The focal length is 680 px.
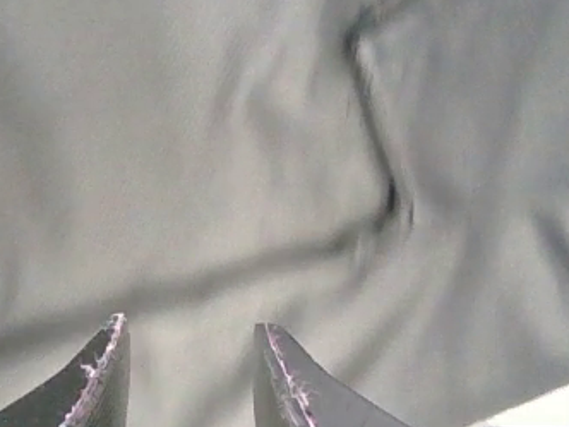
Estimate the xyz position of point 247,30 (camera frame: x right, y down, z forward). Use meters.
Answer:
(-0.013, -0.060, 0.224)

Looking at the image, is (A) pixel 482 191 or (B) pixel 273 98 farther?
(A) pixel 482 191

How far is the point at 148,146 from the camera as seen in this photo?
22.3cm

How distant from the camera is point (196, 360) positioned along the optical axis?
0.823 feet

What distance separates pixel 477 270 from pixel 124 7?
0.172 meters

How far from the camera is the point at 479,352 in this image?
296mm

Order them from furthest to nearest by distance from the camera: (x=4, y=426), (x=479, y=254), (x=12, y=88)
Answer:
(x=479, y=254), (x=12, y=88), (x=4, y=426)

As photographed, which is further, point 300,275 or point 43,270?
point 300,275

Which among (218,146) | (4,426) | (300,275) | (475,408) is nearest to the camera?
(4,426)

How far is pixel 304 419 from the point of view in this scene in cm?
9.0

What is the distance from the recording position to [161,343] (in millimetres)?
244

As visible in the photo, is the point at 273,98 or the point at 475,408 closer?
the point at 273,98

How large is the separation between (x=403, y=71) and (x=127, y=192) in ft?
0.349

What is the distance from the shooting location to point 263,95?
0.760ft

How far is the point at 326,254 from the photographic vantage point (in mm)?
257

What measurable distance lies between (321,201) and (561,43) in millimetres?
108

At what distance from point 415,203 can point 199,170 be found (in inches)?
3.38

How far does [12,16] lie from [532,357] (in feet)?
0.827

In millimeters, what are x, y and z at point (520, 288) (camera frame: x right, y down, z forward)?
(98, 32, 293)

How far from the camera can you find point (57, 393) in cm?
9.8

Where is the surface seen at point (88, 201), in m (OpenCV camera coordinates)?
(-0.066, -0.004, 0.221)

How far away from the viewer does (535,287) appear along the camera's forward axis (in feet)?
0.970

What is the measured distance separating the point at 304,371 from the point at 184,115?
131mm
